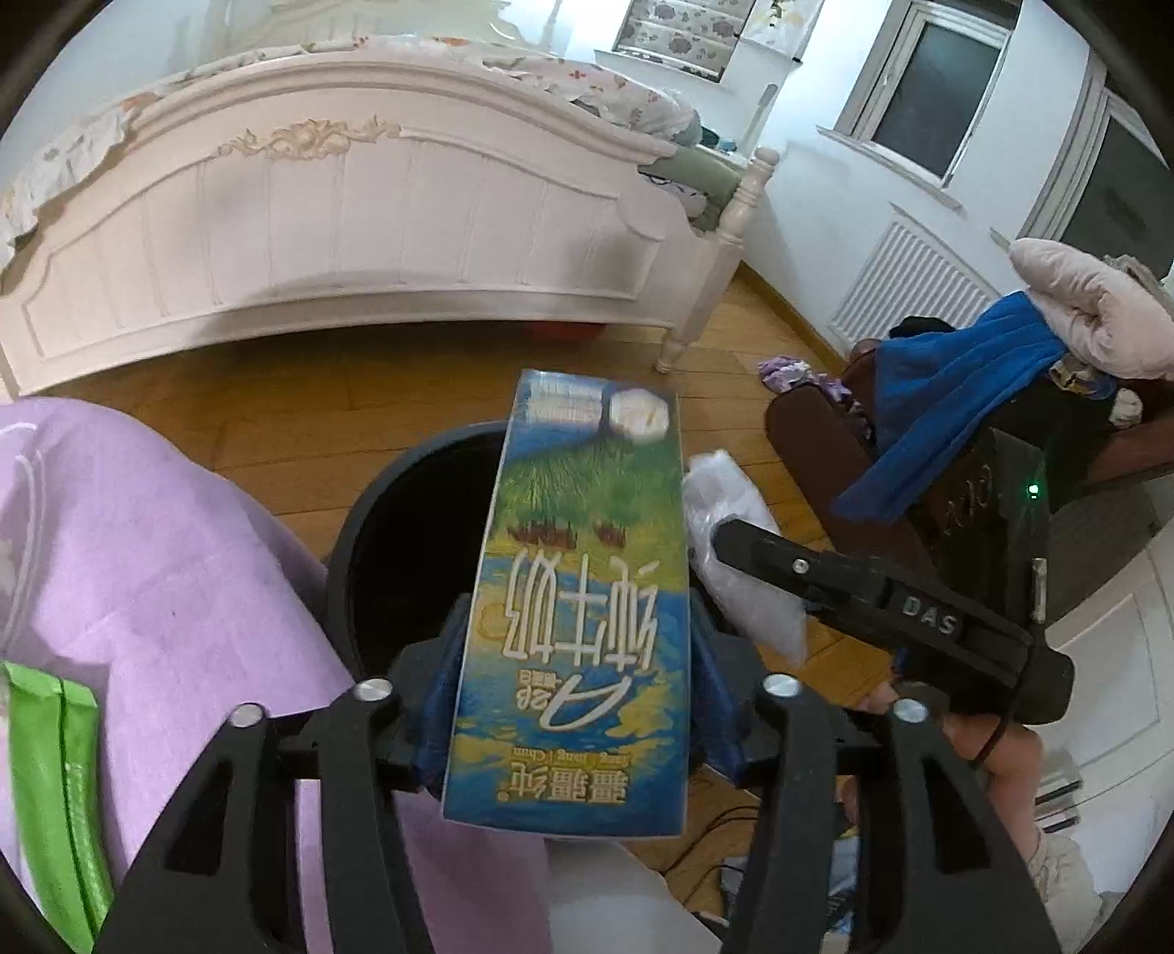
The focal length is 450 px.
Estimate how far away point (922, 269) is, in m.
1.130
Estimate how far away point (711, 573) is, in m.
0.170
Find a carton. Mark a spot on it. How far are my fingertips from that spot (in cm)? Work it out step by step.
Where the fingertips would meet: pixel (576, 608), depth ≈ 13.1 cm
Carton: pixel (579, 609), depth ≈ 10.1 cm
Forward = object depth − fingertip depth = 10.1 − 13.1 = -3.0 cm
Right of the fingertips ≈ 0.1 cm
Down from the fingertips ≈ -0.8 cm
Distance = √(forward² + right² + down²) = √((-3.0)² + 0.1² + (-0.8)²) = 3.1 cm
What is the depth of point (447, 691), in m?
0.084
